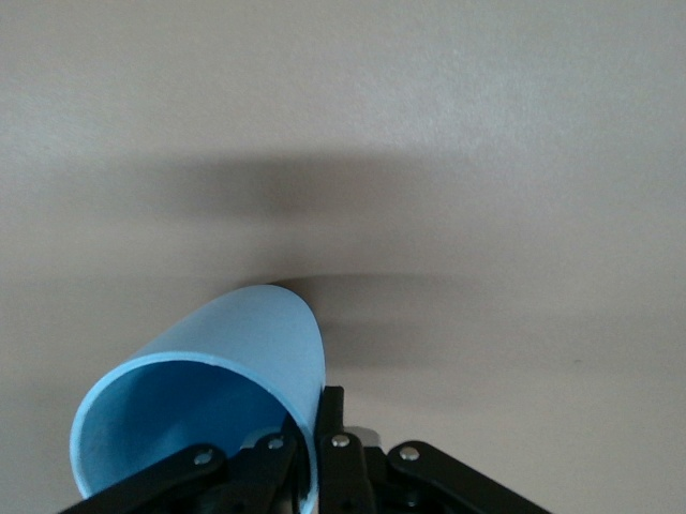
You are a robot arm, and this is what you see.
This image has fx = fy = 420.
Along the camera's viewing axis, the spot at pixel x=214, y=196 is 21.6 centimetres out.
Of the spot at pixel x=29, y=331 and the spot at pixel x=541, y=118, the more distant from the viewpoint is the spot at pixel x=29, y=331.
The z-distance from the camera to the spot at pixel x=97, y=399 is 12.8 centimetres.
The estimated distance from the spot at pixel x=407, y=278 to the spot at pixel x=97, y=399 is 14.8 centimetres.
Seen from the camera, the spot at pixel x=407, y=278 lies at a depth of 22.0 centimetres.
The spot at pixel x=623, y=303 lies at roughly 21.5 centimetres from the camera.
